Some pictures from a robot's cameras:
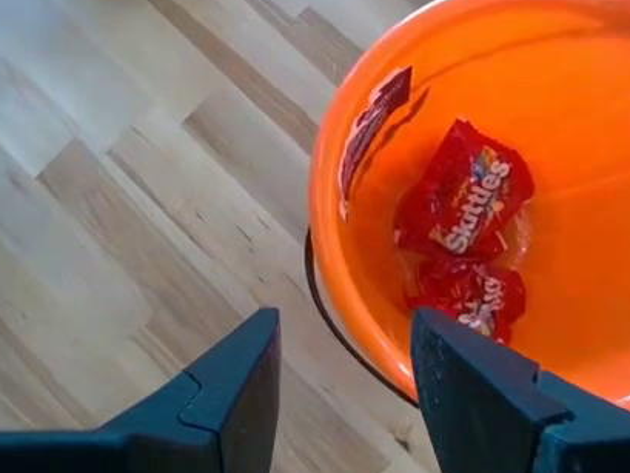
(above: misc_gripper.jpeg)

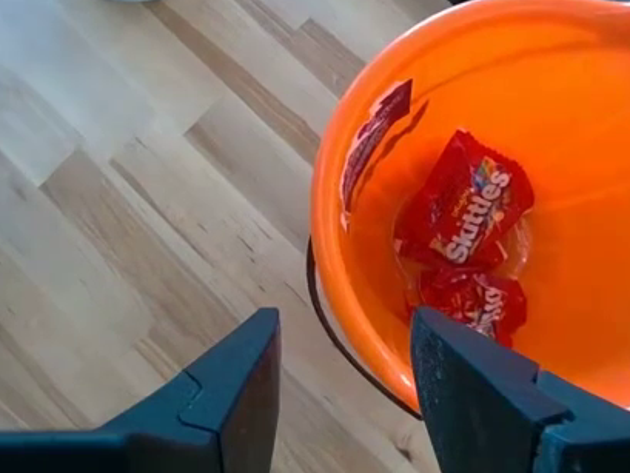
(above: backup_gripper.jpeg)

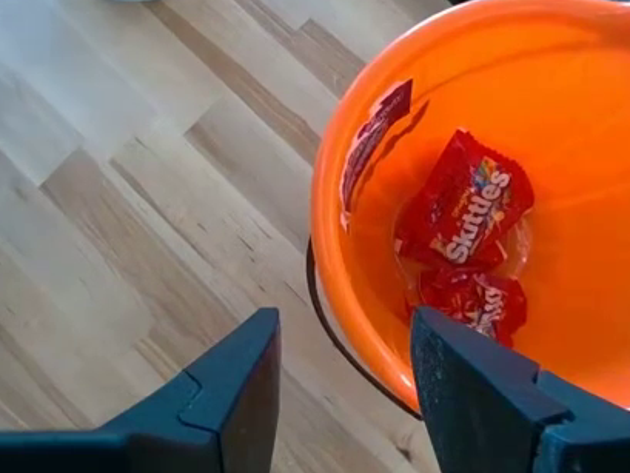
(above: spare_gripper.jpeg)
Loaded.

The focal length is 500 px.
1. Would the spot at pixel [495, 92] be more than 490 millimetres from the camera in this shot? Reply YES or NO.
NO
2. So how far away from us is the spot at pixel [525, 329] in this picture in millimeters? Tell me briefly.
Its depth is about 269 millimetres.
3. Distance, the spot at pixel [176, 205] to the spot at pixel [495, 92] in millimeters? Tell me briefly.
I'd say 198 millimetres.
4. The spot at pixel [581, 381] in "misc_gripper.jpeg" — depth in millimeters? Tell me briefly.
That's 192 millimetres.
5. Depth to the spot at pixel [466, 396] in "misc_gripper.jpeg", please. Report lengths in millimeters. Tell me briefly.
Around 78 millimetres.
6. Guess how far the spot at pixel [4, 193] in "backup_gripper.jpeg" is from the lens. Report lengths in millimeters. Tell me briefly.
Depth: 320 millimetres.
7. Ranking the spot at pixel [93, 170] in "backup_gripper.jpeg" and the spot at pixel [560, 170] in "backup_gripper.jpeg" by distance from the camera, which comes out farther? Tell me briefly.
The spot at pixel [93, 170] in "backup_gripper.jpeg" is the more distant one.
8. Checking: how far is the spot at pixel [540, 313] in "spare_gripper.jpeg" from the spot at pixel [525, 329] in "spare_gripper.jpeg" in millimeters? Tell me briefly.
It's about 14 millimetres.
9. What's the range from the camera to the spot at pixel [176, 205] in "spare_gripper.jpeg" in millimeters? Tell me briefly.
Its depth is about 319 millimetres.
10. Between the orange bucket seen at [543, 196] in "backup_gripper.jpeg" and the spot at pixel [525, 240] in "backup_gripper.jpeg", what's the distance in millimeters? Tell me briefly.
28 millimetres
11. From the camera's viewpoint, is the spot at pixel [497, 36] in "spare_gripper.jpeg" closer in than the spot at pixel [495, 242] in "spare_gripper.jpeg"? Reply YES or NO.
YES
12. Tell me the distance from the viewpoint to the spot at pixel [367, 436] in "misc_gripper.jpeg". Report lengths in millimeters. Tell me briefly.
The depth is 306 millimetres.
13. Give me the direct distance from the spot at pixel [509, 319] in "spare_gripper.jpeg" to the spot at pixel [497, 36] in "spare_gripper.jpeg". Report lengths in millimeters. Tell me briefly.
150 millimetres or so.
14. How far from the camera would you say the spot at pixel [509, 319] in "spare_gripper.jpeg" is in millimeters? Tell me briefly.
Close to 273 millimetres.
